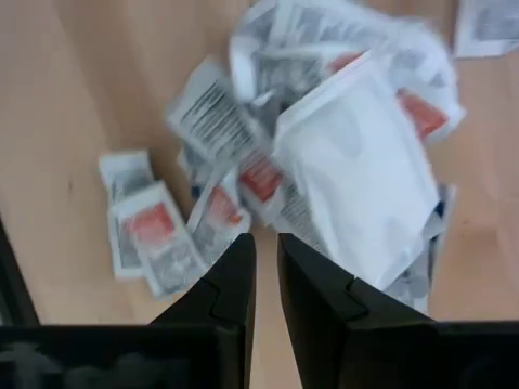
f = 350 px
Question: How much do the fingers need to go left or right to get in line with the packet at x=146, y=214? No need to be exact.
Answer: It comes to 2 inches left.

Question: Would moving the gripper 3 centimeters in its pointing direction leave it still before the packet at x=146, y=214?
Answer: Yes

